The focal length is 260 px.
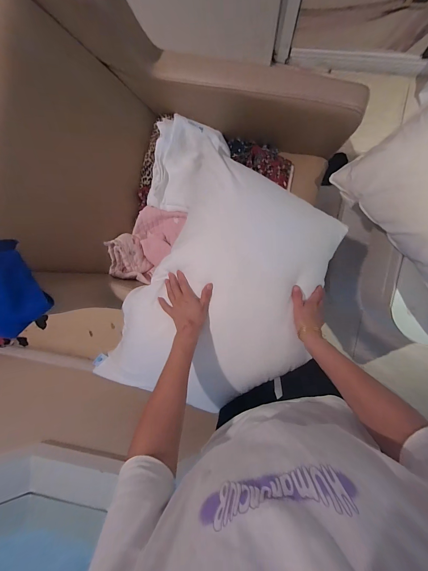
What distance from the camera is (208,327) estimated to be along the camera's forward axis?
1.710 feet

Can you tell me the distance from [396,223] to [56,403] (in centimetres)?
144.6

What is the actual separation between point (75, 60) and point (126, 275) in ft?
1.53

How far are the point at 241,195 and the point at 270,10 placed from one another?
33.51 inches

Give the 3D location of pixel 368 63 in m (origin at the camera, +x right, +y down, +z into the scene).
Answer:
(0.645, -0.928, 1.065)

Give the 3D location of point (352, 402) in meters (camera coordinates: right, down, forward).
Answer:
(0.210, 0.178, 0.386)

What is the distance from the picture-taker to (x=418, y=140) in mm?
525

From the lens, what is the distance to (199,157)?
2.375 feet

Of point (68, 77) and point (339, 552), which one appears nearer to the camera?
point (339, 552)

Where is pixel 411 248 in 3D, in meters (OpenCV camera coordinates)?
(0.446, -0.083, 0.576)

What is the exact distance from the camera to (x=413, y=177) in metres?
0.53

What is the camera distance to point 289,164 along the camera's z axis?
0.73 m

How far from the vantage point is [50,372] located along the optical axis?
1200mm

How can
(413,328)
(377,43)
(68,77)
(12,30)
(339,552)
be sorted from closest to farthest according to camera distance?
(339,552), (12,30), (68,77), (413,328), (377,43)

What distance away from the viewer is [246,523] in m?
0.20

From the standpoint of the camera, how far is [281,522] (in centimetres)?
19.6

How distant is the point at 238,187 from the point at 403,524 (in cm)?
56.5

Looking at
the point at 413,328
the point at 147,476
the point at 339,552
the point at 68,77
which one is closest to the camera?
the point at 339,552

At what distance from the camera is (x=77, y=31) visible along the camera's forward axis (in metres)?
0.48

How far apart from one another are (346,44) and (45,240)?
4.312 ft

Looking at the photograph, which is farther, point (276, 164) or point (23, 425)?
point (23, 425)

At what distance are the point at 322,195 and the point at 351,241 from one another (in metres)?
0.24
